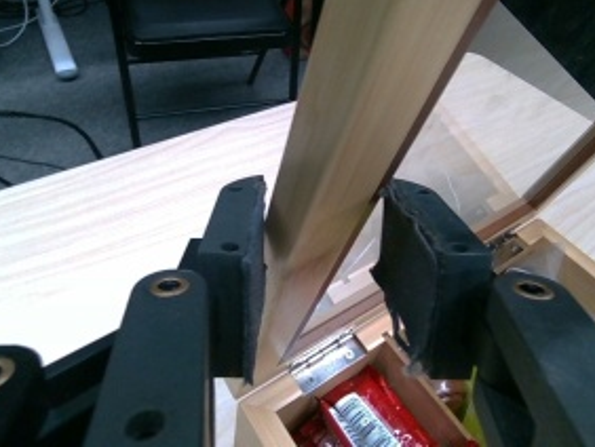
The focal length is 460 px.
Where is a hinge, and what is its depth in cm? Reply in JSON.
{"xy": [340, 351], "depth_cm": 22.2}
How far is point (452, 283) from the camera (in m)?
0.07
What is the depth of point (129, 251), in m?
0.34
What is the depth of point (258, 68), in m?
1.57
